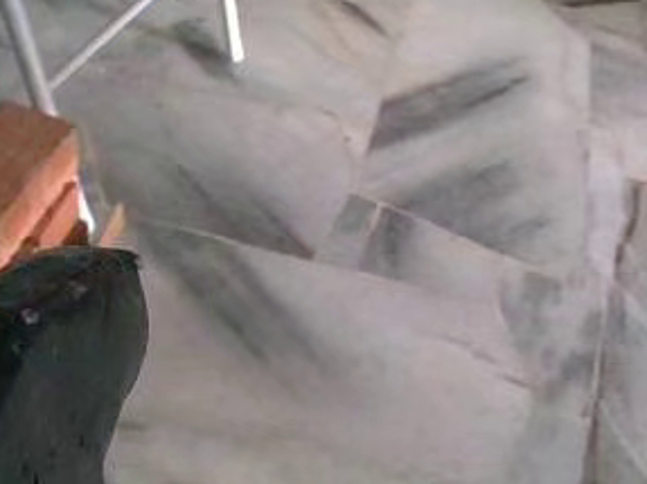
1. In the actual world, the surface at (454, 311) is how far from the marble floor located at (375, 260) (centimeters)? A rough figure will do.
I'd say 11 cm.
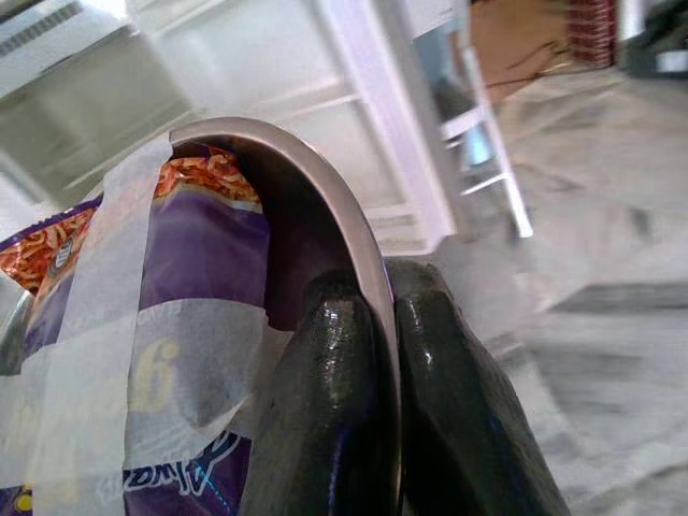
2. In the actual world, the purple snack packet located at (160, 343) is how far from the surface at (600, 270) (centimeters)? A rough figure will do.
I'd say 109 cm.
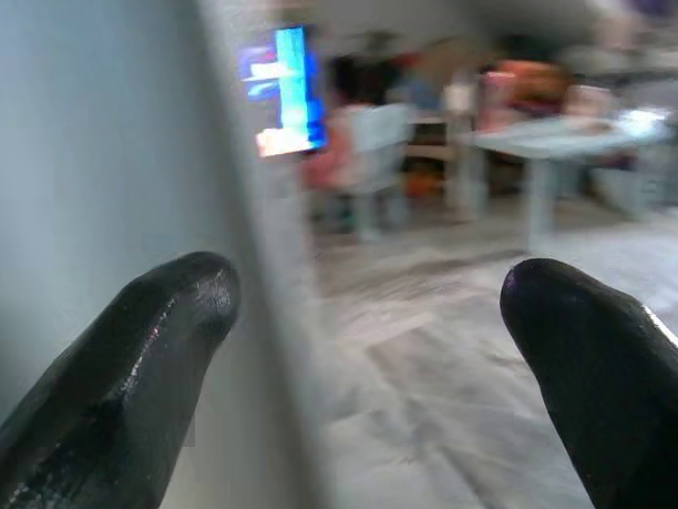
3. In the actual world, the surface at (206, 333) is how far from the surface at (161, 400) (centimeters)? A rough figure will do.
I'd say 2 cm.
